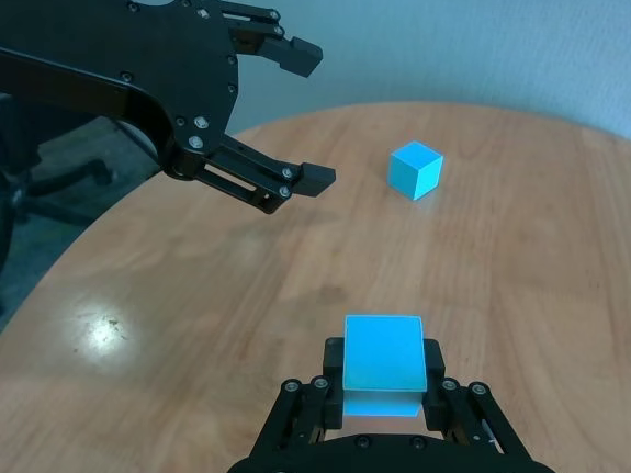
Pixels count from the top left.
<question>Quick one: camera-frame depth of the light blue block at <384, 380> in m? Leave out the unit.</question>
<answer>0.151</answer>
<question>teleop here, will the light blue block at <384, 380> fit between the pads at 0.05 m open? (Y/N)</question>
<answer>Y</answer>
